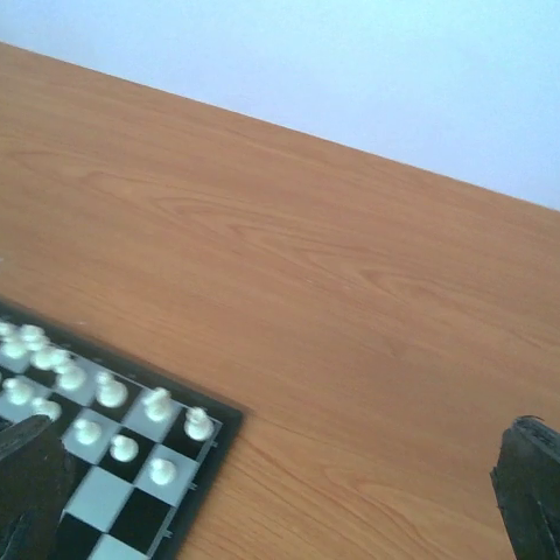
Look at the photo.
Measured at the fingertips, my distance to the board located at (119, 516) is 0.254 m.
